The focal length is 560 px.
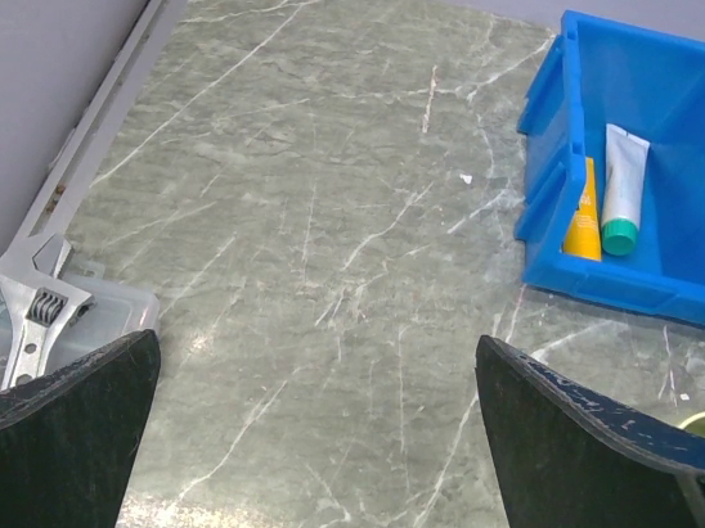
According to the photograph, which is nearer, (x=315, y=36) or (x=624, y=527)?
(x=624, y=527)

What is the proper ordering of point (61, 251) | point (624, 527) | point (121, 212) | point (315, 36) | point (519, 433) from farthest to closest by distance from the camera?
1. point (315, 36)
2. point (121, 212)
3. point (61, 251)
4. point (519, 433)
5. point (624, 527)

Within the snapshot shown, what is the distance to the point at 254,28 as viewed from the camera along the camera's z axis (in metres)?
0.60

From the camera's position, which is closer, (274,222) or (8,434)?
(8,434)

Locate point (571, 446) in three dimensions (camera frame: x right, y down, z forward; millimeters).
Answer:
(35, 29, 89)

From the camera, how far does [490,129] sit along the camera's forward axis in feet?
1.88

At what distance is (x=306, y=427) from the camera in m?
0.39

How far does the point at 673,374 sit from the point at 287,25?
1.671ft

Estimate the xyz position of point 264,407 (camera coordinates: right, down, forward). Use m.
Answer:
(-0.063, 0.102, 0.390)

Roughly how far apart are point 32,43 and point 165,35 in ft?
0.50

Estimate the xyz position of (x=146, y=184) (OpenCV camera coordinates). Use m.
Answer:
(-0.179, -0.069, 0.476)

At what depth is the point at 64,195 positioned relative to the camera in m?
0.47

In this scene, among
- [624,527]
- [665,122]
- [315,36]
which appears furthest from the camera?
[315,36]

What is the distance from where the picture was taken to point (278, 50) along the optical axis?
58.8 cm

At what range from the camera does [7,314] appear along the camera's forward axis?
359 millimetres

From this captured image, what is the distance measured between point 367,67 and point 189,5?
0.21 metres

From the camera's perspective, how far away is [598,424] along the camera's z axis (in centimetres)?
8.6

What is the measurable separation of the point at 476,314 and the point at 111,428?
14.64 inches

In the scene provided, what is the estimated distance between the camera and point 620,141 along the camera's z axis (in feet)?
1.84

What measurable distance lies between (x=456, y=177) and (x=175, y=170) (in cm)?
25.7

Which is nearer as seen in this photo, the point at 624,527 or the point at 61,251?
the point at 624,527

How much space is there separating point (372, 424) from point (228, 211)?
21.5cm

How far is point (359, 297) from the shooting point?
448 mm
